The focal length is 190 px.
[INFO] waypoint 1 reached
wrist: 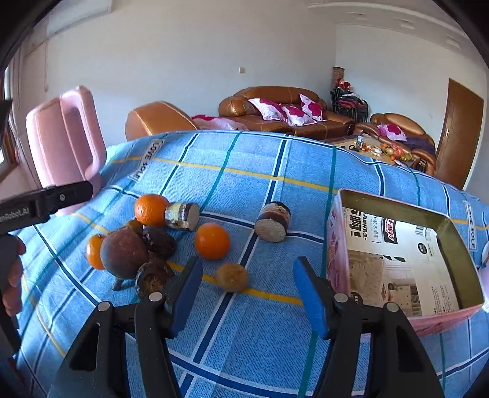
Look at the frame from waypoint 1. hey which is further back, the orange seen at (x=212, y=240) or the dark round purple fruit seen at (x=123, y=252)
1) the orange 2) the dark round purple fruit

1

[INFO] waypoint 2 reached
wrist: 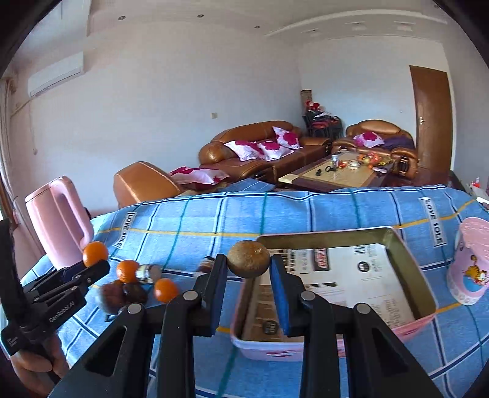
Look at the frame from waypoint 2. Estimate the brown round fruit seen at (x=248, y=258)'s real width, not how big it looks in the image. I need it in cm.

2.7 cm

